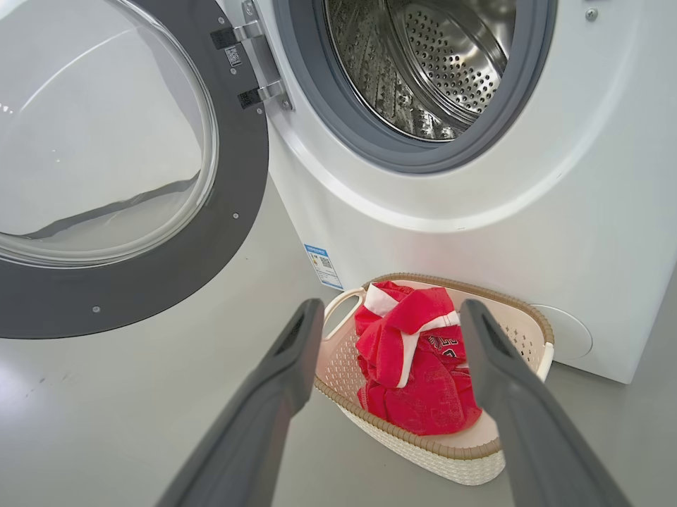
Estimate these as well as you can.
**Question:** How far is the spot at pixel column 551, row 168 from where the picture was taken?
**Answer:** 0.325 m

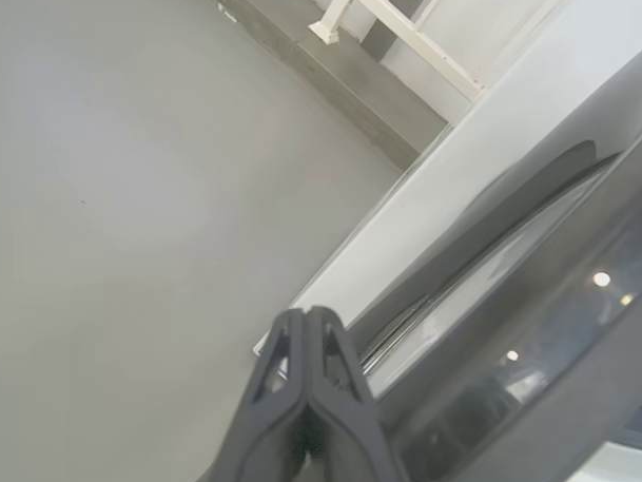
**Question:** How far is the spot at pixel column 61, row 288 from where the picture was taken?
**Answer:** 0.748 m

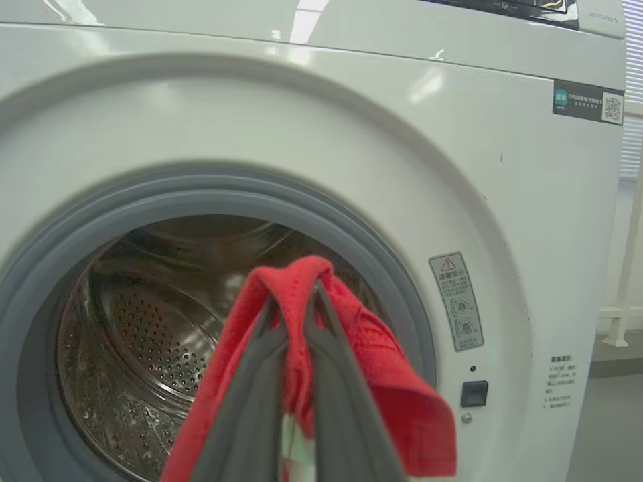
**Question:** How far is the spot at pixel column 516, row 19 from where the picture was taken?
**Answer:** 0.216 m

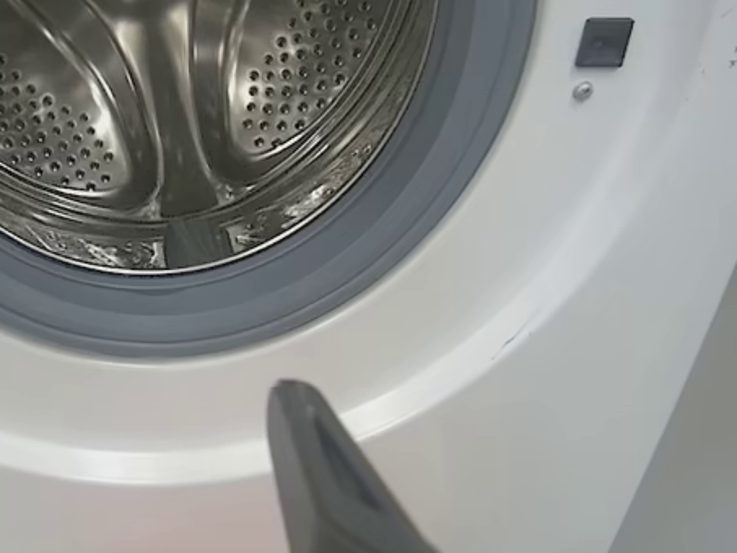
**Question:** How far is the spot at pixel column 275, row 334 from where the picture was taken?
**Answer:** 0.451 m

